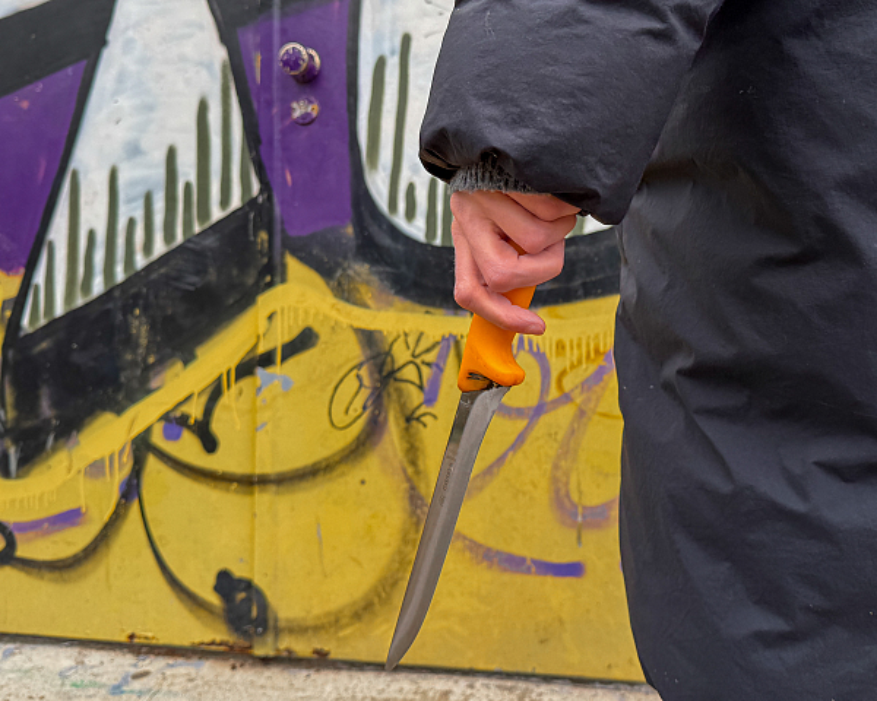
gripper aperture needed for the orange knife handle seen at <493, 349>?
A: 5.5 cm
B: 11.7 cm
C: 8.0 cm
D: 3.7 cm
D

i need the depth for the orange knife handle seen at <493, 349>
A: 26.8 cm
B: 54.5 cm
B

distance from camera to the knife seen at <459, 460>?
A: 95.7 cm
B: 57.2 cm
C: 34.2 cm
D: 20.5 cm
B

